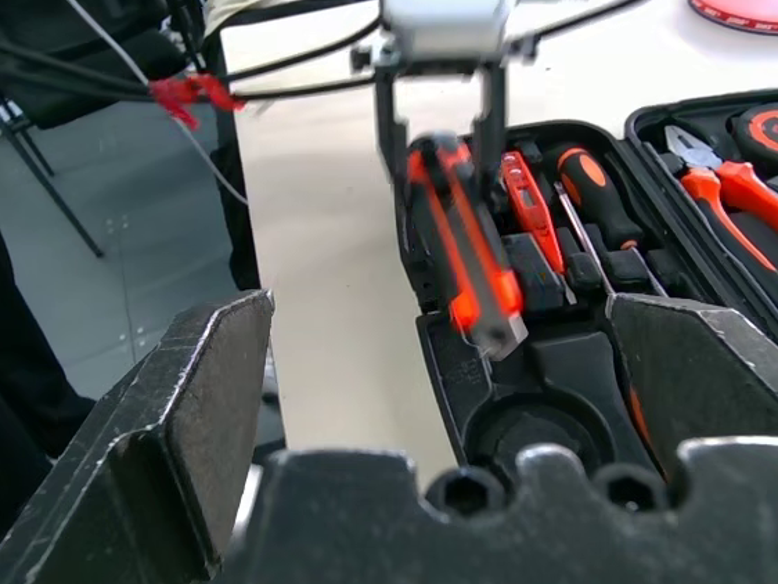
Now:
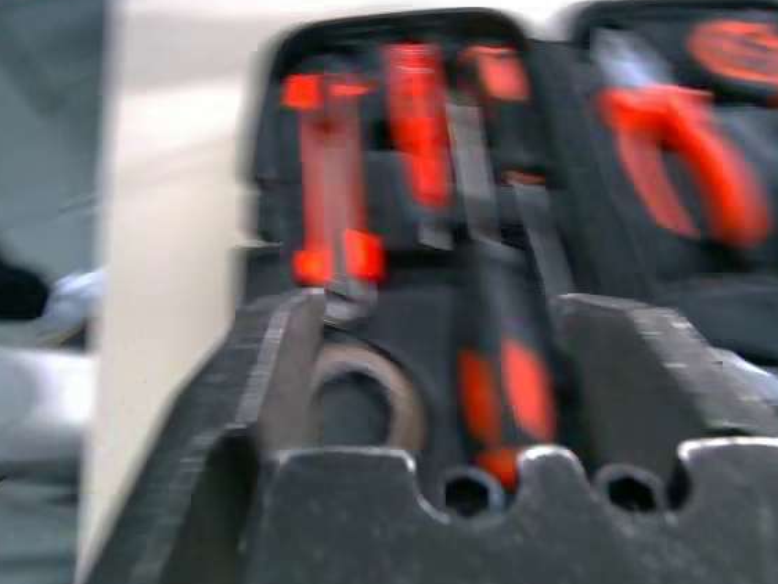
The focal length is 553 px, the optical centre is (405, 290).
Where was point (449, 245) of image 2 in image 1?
[587, 300]
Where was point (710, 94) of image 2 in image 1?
[769, 167]
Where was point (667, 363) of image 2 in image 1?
on the gripper
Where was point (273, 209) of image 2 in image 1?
[435, 285]
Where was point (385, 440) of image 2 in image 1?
hidden
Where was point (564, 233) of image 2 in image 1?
[681, 282]
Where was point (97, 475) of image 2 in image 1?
hidden
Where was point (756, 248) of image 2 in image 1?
out of view
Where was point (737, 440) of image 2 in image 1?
on the gripper
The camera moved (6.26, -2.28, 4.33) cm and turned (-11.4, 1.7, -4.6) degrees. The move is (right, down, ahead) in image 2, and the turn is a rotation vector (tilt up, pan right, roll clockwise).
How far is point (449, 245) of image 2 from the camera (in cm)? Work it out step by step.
In image 1: (587, 300)
Lens distortion: small
Without the rotation = (587, 300) rotated by (11.4, -1.7, 4.6) degrees = (574, 204)
Disparity in x = 574 - 449 = 125 px
Pixels from centre = 574 - 405 = 169 px
Depth = (focal length × move right - pixels from centre × move ahead) / disparity = (553 × 6.26 - 169 × 4.33) / 125 = (3461.78 - 731.77) / 125 = 2730.01 / 125 = 21.8 cm
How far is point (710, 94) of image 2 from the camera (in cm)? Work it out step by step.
In image 1: (769, 167)
Lens distortion: small
Without the rotation = (769, 167) rotated by (11.4, -1.7, 4.6) degrees = (781, 80)
Disparity in x = 781 - 710 = 71 px
Pixels from centre = 781 - 405 = 376 px
Depth = (focal length × move right - pixels from centre × move ahead) / disparity = (553 × 6.26 - 376 × 4.33) / 71 = (3461.78 - 1628.08) / 71 = 1833.7 / 71 = 25.8 cm
